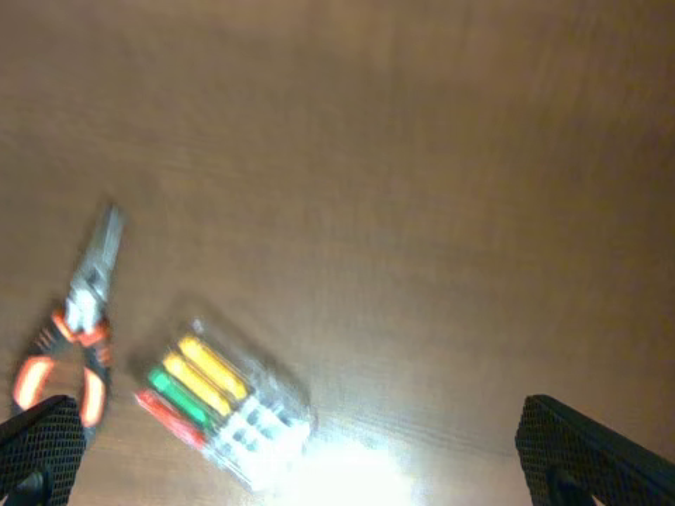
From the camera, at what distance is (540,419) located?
9.0 centimetres

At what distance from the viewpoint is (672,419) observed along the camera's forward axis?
1.327 ft

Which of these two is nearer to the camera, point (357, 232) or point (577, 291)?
point (357, 232)

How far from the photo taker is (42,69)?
26.8cm

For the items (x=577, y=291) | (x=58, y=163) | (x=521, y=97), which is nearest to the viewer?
(x=58, y=163)

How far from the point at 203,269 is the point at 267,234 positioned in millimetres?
50

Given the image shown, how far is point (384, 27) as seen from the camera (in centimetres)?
31.3

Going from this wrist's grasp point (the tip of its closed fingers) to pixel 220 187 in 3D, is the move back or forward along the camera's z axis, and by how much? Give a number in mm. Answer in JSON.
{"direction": "forward", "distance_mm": 207}

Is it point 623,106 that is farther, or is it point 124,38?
point 623,106

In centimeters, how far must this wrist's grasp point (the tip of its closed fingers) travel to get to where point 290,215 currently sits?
22.9

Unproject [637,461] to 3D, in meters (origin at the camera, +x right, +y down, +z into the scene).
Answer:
(0.043, 0.030, 0.069)

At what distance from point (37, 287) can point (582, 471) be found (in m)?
0.313

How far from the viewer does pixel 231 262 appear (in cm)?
30.9

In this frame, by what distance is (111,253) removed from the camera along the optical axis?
28.9cm

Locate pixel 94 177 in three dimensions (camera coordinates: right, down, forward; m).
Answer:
(-0.158, -0.049, 0.282)

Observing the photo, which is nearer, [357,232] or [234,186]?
[234,186]

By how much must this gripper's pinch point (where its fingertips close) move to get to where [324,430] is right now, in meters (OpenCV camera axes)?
(-0.001, 0.097, 0.244)

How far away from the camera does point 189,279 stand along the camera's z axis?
30.3 cm

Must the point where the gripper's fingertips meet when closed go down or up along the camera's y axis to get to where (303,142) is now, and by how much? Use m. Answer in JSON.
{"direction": "up", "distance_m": 0.110}

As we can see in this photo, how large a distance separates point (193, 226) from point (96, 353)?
0.346 ft

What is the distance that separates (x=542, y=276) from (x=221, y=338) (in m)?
0.244

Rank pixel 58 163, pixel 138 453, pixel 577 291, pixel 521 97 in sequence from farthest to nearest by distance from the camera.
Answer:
pixel 577 291, pixel 521 97, pixel 138 453, pixel 58 163

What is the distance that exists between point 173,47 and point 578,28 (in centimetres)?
28.7

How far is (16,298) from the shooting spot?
280mm

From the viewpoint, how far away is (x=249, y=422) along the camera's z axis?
0.325m

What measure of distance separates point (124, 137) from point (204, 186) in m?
0.060

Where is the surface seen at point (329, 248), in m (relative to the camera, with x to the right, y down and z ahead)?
(-0.006, -0.003, 0.323)
